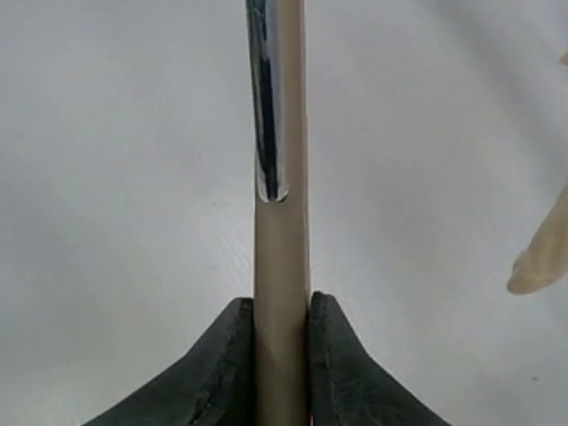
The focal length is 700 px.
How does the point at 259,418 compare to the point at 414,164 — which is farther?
the point at 414,164

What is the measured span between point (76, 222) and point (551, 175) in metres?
0.34

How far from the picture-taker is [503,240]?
478 millimetres

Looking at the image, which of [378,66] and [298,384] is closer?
[298,384]

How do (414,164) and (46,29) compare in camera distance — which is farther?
(46,29)

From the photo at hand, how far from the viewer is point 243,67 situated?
551mm

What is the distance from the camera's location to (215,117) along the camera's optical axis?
1.757 ft

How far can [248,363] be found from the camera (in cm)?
11.9

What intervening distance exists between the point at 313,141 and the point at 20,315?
24.2 centimetres

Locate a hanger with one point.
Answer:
(284, 271)

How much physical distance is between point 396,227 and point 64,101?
277 mm

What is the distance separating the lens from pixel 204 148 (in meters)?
0.53

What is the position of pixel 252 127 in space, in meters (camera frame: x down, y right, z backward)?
(-0.064, -0.024, -0.529)

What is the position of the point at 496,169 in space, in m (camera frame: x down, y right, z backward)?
(-0.031, 0.154, -0.499)

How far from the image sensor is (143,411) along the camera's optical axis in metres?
0.09

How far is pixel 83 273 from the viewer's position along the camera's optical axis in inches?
19.44

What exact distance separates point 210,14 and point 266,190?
46.6 centimetres

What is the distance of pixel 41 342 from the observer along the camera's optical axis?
1.564 ft
